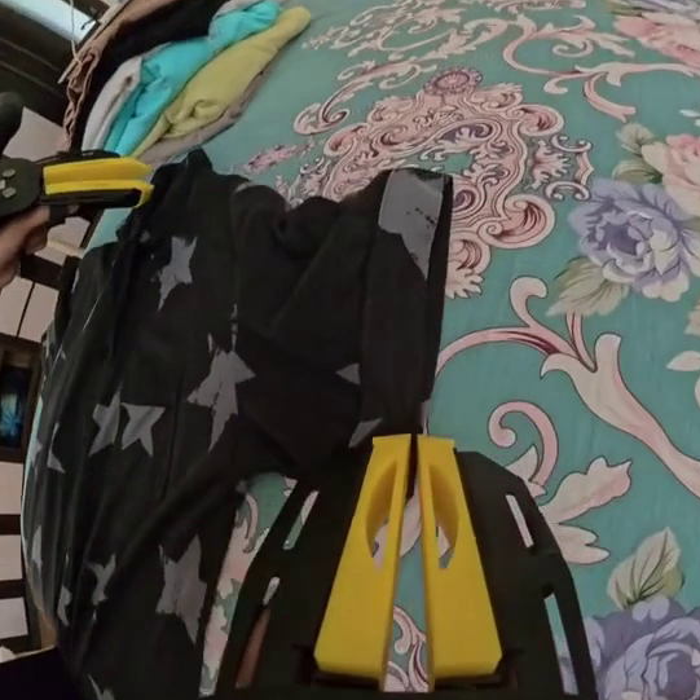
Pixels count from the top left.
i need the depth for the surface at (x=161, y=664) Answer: Its depth is about 0.235 meters.
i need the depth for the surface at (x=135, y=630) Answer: Its depth is about 0.260 meters.
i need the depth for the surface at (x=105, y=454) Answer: Its depth is about 0.366 meters.
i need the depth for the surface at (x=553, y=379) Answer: Its depth is about 0.183 meters.
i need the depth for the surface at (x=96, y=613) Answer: Its depth is about 0.294 meters.
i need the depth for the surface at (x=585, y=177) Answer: Its depth is about 0.214 meters.
